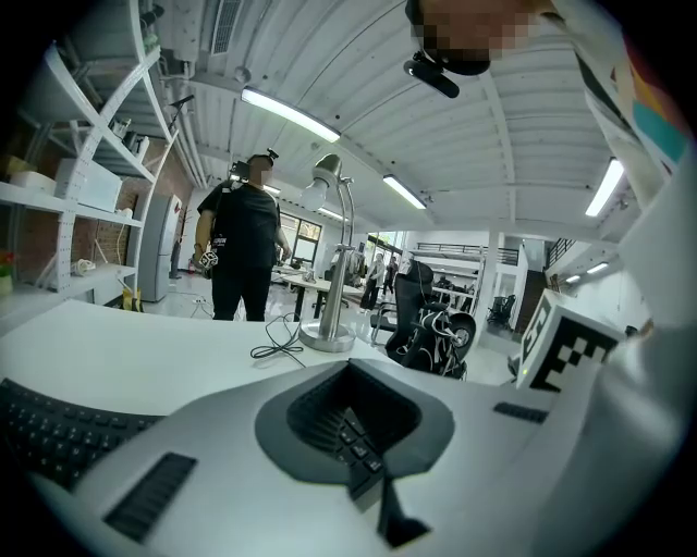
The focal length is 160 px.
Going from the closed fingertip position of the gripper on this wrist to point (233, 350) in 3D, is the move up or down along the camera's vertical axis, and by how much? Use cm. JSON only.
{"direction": "down", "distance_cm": 7.6}

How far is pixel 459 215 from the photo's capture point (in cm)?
374.9

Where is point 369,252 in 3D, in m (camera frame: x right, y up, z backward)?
(0.729, 0.914, -5.518)

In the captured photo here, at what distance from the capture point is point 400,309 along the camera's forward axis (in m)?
1.19

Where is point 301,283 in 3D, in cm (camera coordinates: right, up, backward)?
(-45.7, -3.5, -156.8)

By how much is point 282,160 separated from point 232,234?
3064 millimetres

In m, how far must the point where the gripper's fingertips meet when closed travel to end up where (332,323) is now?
0.30

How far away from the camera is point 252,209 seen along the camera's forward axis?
956 mm

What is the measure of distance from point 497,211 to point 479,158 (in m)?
1.86

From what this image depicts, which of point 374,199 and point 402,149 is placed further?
point 374,199

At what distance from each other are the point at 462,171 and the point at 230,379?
347.0 centimetres

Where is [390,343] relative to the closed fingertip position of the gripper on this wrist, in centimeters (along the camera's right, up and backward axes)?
(30.6, -42.1, -105.5)

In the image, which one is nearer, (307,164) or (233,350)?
(233,350)

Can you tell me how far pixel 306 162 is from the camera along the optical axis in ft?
9.59

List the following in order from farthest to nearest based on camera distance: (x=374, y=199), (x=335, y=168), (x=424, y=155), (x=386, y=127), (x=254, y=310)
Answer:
(x=374, y=199) → (x=424, y=155) → (x=386, y=127) → (x=254, y=310) → (x=335, y=168)

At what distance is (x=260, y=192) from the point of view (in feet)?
3.34

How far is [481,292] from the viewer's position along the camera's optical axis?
2.99m

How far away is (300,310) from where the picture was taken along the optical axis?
1926 millimetres

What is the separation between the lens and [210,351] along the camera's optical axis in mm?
222

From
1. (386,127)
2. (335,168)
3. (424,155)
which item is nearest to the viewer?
(335,168)

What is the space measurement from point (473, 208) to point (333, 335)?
4405mm

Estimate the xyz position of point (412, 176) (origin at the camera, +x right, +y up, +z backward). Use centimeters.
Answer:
(123.1, 199.0, -276.2)

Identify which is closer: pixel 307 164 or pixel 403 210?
pixel 307 164

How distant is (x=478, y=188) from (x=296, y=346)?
3780 mm

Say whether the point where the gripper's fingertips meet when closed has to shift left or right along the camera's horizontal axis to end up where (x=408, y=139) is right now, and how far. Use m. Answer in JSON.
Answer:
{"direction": "right", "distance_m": 0.860}

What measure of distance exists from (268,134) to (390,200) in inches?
122.26

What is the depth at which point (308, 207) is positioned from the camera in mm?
315
